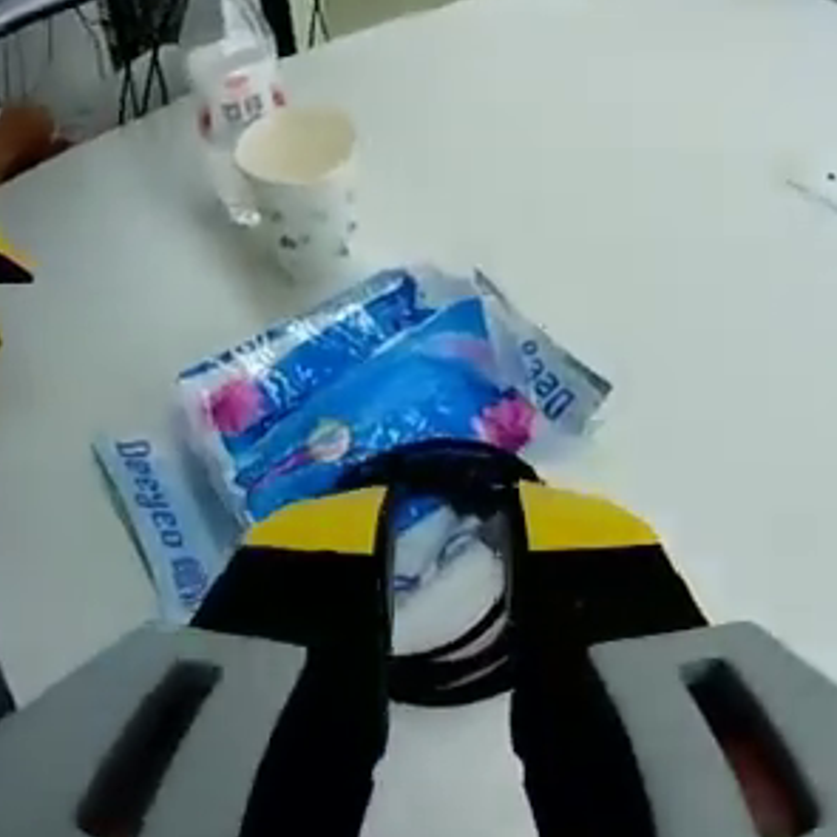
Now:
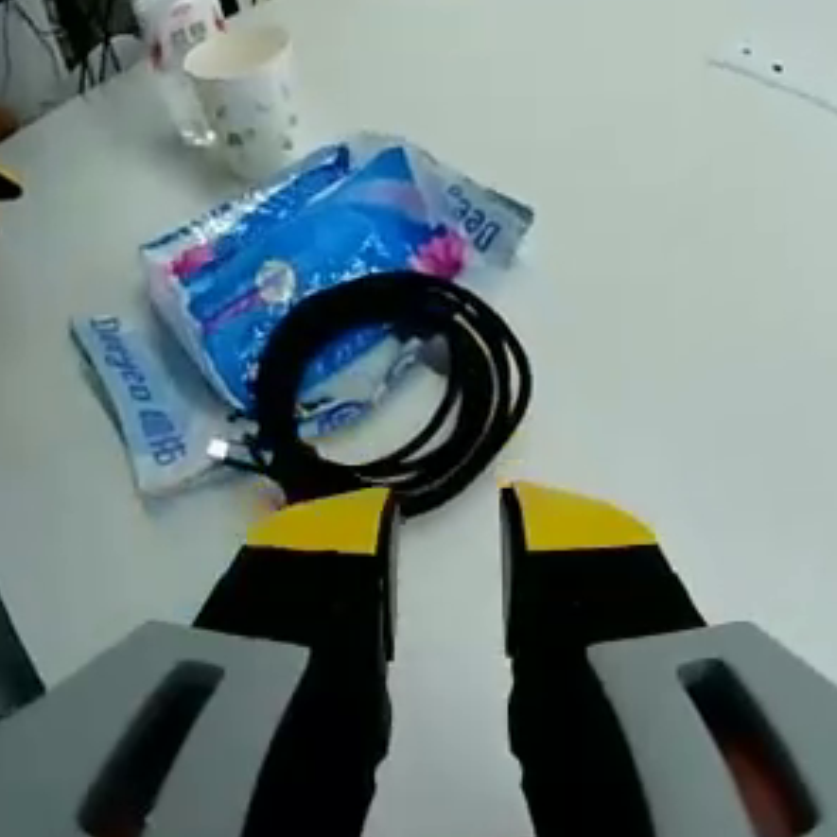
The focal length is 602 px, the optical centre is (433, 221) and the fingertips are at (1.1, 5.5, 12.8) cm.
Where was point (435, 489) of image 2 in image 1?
[480, 686]
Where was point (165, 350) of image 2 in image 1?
[200, 493]
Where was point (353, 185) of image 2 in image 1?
[421, 337]
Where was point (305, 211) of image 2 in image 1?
[366, 365]
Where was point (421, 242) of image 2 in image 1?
[487, 404]
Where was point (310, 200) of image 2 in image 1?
[373, 351]
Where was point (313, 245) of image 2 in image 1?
[372, 402]
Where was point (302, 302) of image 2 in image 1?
[355, 466]
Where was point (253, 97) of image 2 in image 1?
[312, 205]
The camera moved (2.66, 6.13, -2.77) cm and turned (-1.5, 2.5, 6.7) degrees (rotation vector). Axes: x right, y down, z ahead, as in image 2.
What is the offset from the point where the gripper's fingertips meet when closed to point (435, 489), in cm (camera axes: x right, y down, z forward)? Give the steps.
Same point in image 1: (480, 686)
Lens distortion: too large to triangulate
Depth by eye ≈ 19.9 cm
Right of the camera ≈ 0.1 cm
Down from the camera ≈ 9.5 cm
Offset = (right, down, depth) - fingertips = (0.1, 9.5, 19.9) - (1.1, 5.5, 12.8) = (-1.0, 4.0, 7.1) cm
Is that point where the fingertips would close? no
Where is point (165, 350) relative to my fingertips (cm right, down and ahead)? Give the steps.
Same point in image 1: (200, 493)
Lens distortion: too large to triangulate
Depth by eye ≈ 25.7 cm
Right of the camera ≈ -12.5 cm
Down from the camera ≈ 6.0 cm
Offset = (right, down, depth) - fingertips = (-12.5, 6.0, 25.7) - (1.1, 5.5, 12.8) = (-13.6, 0.5, 12.9) cm
Is that point where the fingertips would close? no
